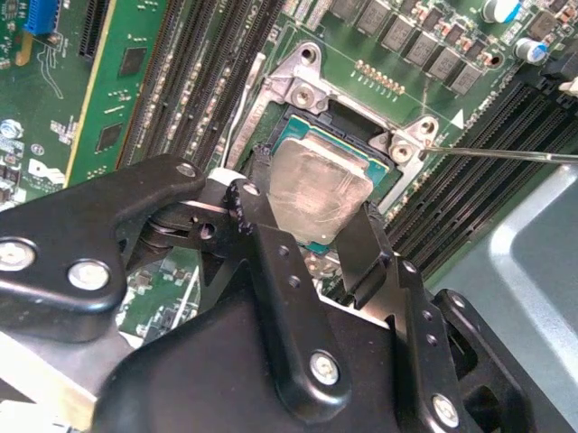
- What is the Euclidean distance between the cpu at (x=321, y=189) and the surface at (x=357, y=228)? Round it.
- 2 cm
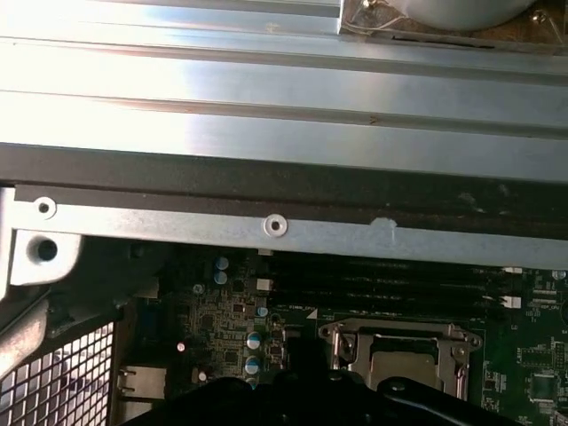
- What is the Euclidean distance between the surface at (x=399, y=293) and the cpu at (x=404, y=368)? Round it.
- 4 cm
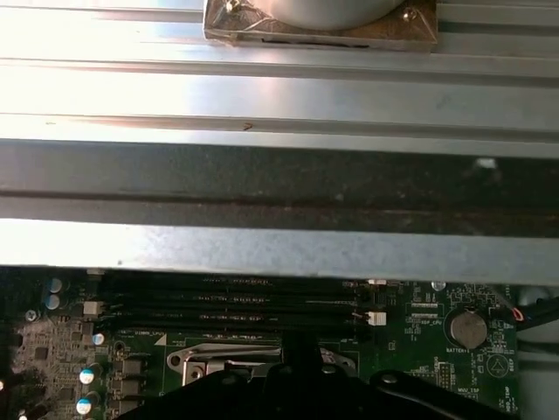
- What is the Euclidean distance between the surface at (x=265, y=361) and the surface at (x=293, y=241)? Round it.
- 16 cm
